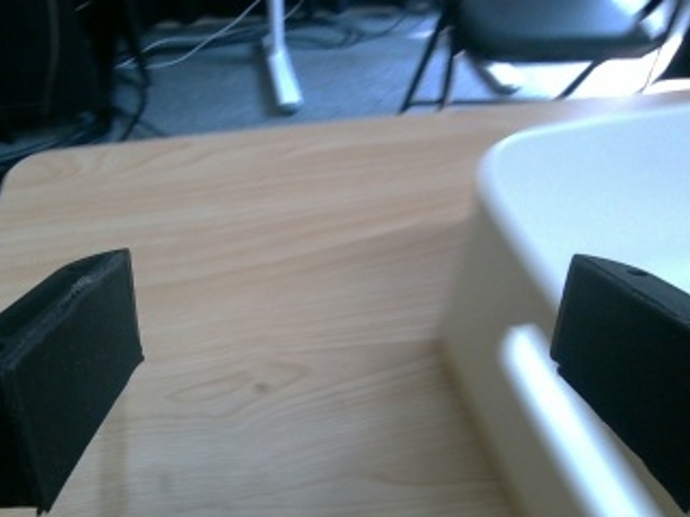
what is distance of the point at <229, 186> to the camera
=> 29.3 centimetres
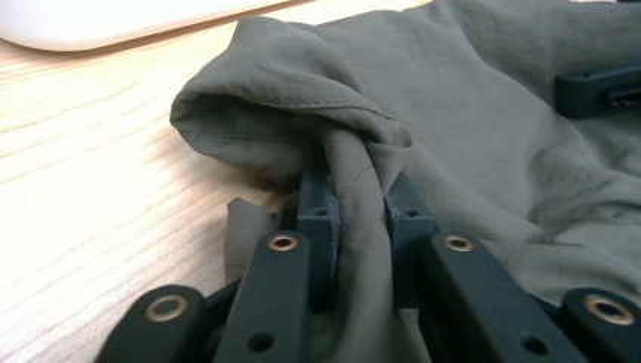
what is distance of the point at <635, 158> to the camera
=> 16.3 centimetres
